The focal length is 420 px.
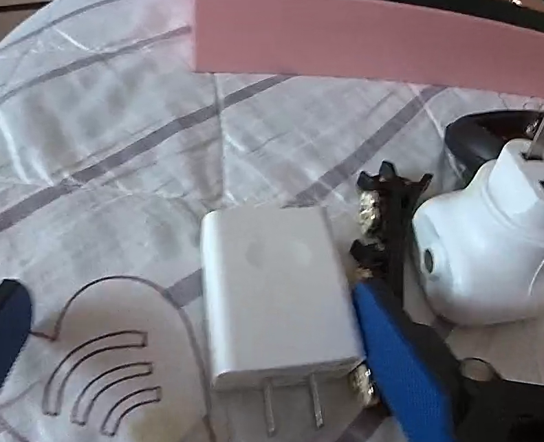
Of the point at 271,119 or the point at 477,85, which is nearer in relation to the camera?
the point at 271,119

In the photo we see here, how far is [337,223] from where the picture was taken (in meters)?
0.152

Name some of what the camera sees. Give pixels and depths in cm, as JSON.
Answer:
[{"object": "striped round table", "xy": [87, 125], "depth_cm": 16.2}, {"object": "white plug adapter", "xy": [493, 256], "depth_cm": 11.4}, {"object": "flat white charger", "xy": [273, 284], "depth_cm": 11.2}, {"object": "black hair clip", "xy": [383, 222], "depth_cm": 14.4}]

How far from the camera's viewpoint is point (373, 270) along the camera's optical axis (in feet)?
0.446

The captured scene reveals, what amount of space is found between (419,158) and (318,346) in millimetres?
111

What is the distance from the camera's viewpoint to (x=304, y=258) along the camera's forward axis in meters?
0.118

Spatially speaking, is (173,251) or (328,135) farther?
(328,135)

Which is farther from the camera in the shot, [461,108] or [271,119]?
[461,108]

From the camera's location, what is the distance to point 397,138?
0.187m

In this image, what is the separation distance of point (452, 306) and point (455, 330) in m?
0.015

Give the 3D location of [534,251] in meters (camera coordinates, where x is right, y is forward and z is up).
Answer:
(0.079, 0.109, -0.012)

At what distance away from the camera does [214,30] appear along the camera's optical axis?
184 millimetres

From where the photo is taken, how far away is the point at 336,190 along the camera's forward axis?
16.1 cm

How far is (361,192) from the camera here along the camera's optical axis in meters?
0.161

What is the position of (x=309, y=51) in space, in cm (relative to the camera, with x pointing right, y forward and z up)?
(2.1, 19.9, 8.3)

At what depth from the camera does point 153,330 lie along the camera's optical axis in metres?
0.116

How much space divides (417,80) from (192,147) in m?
0.138

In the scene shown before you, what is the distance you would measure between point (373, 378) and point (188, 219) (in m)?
0.079
